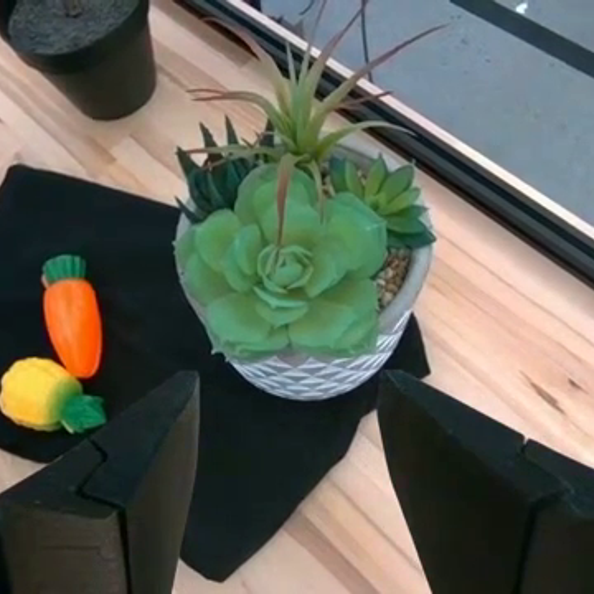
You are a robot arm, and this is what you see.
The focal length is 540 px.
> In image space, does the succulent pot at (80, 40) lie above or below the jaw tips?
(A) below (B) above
B
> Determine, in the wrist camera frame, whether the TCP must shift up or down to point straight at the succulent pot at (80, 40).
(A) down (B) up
B
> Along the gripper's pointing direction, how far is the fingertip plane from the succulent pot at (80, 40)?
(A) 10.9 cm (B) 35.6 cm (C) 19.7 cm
B
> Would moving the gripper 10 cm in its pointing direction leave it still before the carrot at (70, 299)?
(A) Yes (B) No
A
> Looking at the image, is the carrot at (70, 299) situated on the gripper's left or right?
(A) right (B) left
B
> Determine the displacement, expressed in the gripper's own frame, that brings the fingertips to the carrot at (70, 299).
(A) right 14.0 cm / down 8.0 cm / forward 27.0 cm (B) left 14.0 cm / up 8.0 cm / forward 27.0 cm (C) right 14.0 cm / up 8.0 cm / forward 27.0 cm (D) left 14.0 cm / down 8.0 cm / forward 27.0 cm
D
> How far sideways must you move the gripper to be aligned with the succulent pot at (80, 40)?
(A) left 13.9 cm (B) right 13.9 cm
A
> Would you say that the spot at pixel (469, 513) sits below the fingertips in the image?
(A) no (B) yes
B
